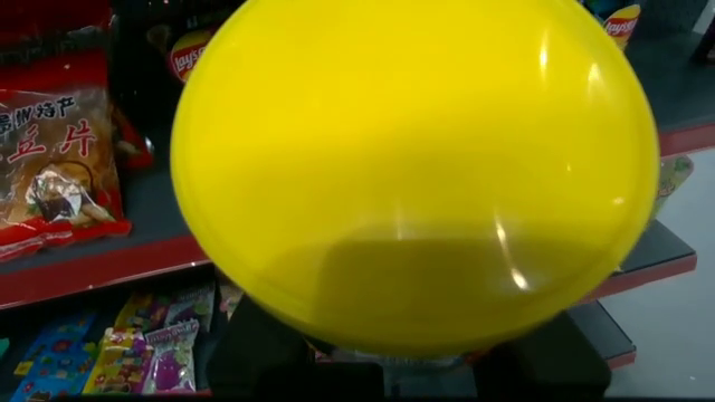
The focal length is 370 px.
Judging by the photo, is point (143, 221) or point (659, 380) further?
point (659, 380)

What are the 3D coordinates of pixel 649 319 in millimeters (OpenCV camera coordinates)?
(1028, 410, 1276)

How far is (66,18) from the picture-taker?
0.514 m

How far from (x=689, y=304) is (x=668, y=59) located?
1.117 meters

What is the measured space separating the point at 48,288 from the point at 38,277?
0.016 meters

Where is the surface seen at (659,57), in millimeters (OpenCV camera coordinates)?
(564, -276, 678)

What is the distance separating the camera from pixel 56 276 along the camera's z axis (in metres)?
0.405

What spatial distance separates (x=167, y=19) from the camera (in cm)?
53.6

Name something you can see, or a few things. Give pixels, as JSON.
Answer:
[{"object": "can", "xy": [413, 168]}]

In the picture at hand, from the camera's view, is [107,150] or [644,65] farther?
[644,65]

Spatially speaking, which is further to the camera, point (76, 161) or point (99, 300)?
point (99, 300)

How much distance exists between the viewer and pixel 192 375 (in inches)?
27.37

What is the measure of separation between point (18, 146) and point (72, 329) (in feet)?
1.800

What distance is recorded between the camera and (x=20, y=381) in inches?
28.05

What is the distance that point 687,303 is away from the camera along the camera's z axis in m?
1.331

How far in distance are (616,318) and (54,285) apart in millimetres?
1528

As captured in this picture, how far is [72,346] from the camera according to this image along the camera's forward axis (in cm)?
76.1

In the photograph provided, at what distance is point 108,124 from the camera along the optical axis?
48.9 centimetres
